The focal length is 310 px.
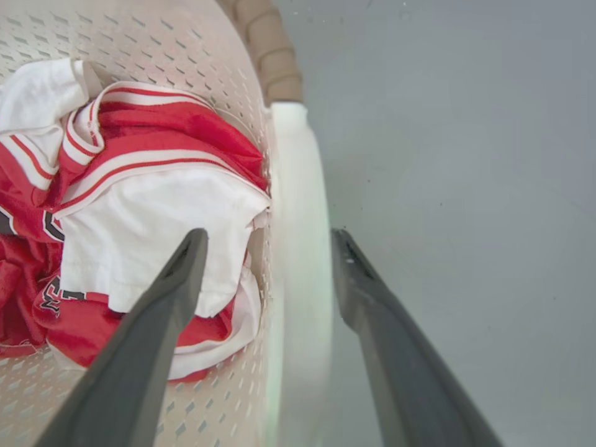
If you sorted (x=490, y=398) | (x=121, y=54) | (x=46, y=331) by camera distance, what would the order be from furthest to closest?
1. (x=490, y=398)
2. (x=46, y=331)
3. (x=121, y=54)

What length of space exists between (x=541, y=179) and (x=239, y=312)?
0.816ft

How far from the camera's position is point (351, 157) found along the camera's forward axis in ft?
0.818

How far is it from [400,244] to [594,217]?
0.486 feet

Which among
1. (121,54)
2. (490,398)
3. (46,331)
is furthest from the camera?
(490,398)

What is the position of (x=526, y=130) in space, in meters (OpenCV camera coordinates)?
(0.171, -0.070, 0.247)

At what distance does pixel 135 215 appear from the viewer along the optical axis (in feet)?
0.635

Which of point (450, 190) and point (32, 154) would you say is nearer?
point (32, 154)

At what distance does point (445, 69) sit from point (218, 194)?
0.193 meters

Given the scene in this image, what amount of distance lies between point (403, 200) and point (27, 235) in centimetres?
29.1

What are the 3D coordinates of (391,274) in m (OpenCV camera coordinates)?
(0.075, 0.041, 0.261)

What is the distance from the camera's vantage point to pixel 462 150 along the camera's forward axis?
249 millimetres

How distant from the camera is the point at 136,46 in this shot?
0.544 feet

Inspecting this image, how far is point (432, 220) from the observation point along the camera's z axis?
0.256m

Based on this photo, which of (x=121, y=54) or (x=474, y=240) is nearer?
(x=121, y=54)

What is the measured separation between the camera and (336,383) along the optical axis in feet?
0.878

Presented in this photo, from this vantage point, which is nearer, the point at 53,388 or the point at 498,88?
the point at 53,388

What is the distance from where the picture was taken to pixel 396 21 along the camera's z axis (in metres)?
0.234

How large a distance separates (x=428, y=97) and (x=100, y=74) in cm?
23.6

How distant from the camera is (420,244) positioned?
0.258 meters

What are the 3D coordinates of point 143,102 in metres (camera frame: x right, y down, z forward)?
(-0.105, -0.082, 0.196)

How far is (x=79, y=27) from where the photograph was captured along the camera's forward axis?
0.154 metres

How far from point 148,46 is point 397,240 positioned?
0.726 ft
